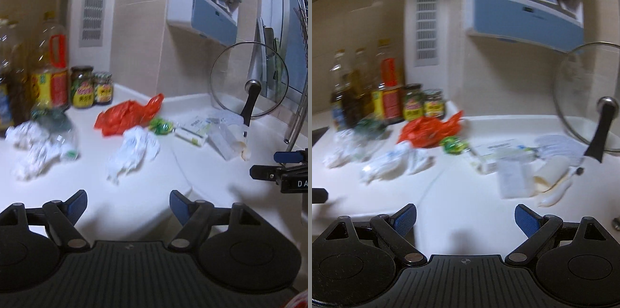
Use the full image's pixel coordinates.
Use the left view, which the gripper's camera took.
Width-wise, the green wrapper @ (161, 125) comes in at 1.5 in.
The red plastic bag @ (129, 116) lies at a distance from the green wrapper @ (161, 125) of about 3.0 in.
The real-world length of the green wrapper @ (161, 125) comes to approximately 2.2 in.
